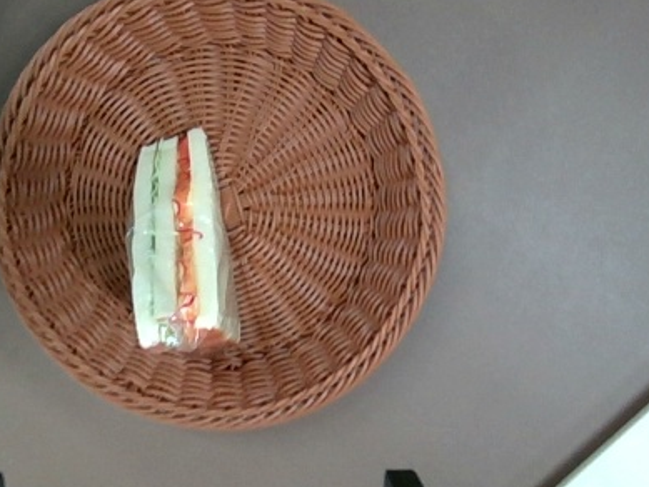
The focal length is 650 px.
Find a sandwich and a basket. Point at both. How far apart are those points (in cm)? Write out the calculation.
Sandwich: pixel (181, 242), depth: about 37.8 cm
Basket: pixel (326, 109), depth: about 43.9 cm
Offset across the image: about 12.9 cm
Depth offset = 43.9 - 37.8 = 6.1 cm
Total distance = sqrt(offset across the image^2 + depth offset^2) = sqrt(12.9^2 + 6.1^2) = 14.3 cm
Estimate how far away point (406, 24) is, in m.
0.438
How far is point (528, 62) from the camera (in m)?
0.441
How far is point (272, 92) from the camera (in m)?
0.434
